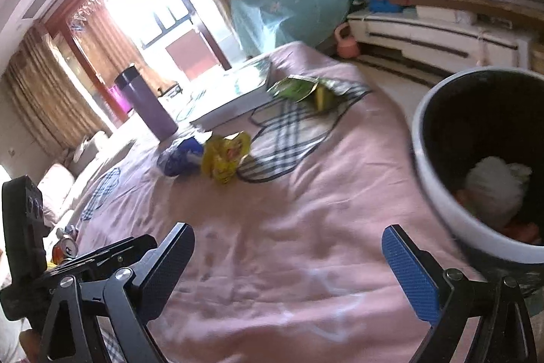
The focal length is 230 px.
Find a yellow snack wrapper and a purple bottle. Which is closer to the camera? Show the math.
Yellow snack wrapper: pixel (223, 154), depth ≈ 25.0 cm
Purple bottle: pixel (131, 83), depth ≈ 40.9 cm
Compare the depths: 25.0 < 40.9
Closer: yellow snack wrapper
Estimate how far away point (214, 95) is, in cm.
44.1
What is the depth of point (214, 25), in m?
2.05
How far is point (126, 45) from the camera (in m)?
2.63
